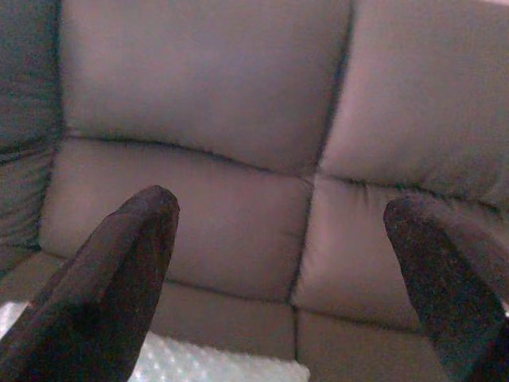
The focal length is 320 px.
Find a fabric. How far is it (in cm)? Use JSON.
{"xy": [239, 87], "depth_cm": 55.3}
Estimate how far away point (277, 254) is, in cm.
62.0
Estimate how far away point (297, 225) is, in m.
0.629
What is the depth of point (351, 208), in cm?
61.5
